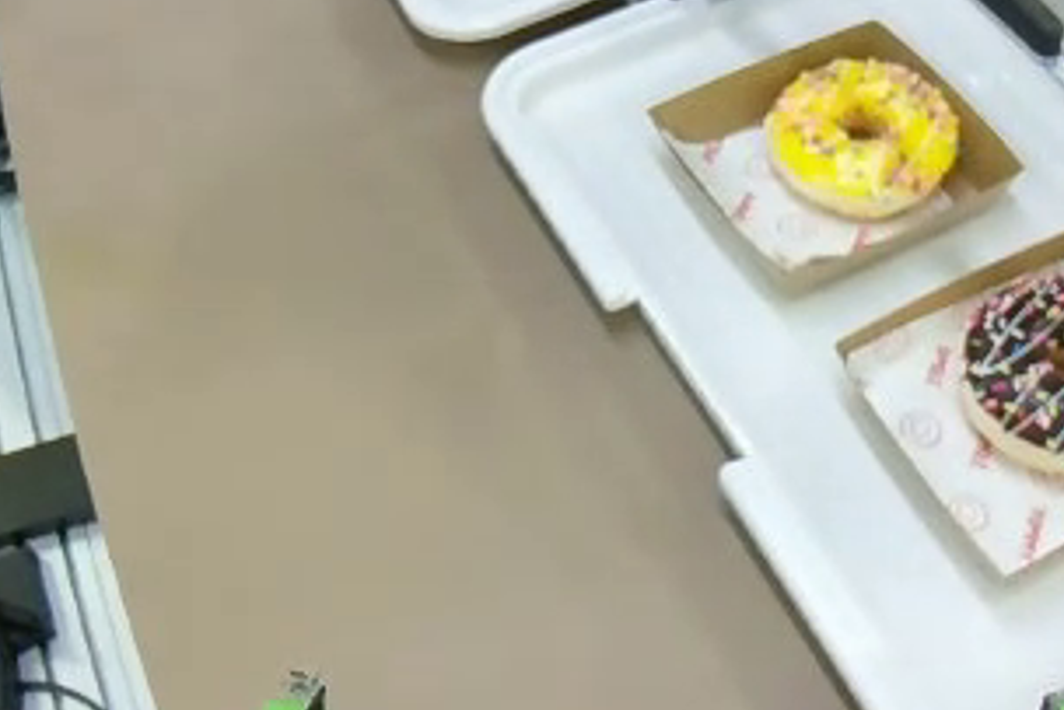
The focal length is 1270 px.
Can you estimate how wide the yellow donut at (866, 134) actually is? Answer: Around 92 millimetres.
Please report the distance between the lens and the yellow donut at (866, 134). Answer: Around 622 millimetres.
